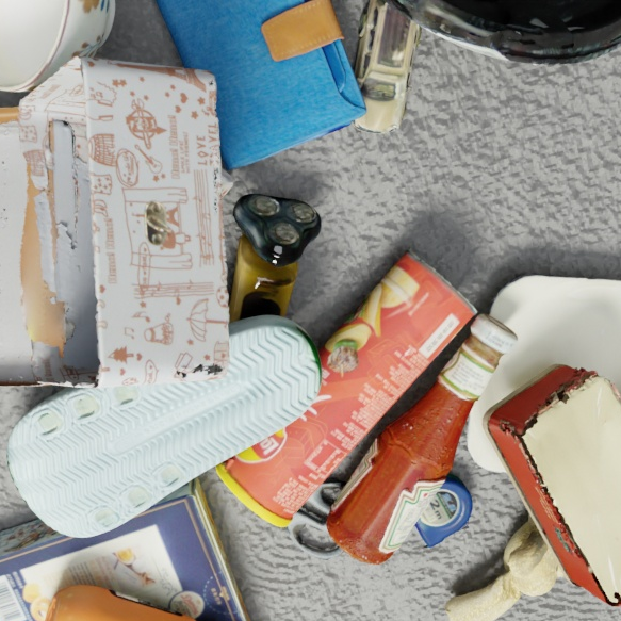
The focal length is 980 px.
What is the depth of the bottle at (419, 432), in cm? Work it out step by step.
Edges: (501, 322), (347, 553)
Real size across the view ≈ 20.7 cm
Size in pixels = sqrt((501 - 347)^2 + (553 - 322)^2) = 278 px
Depth = focal length * real size / size in pixels = 980 * 20.7 / 278 = 73.0 cm
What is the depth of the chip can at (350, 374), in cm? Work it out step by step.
Edges: (445, 279), (243, 504)
Real size across the view ≈ 22.2 cm
Size in pixels = sqrt((445 - 243)^2 + (504 - 279)^2) = 302 px
Depth = focal length * real size / size in pixels = 980 * 22.2 / 302 = 72.0 cm
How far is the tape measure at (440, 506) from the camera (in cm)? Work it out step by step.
Edges: (467, 487), (424, 542)
Real size across the view ≈ 5.6 cm
Size in pixels = sqrt((467 - 424)^2 + (542 - 487)^2) = 70 px
Depth = focal length * real size / size in pixels = 980 * 5.6 / 70 = 78.4 cm
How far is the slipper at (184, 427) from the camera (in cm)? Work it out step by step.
Edges: (21, 498), (307, 334)
Real size across the view ≈ 23.3 cm
Size in pixels = sqrt((307 - 21)^2 + (498 - 334)^2) = 330 px
Depth = focal length * real size / size in pixels = 980 * 23.3 / 330 = 69.2 cm
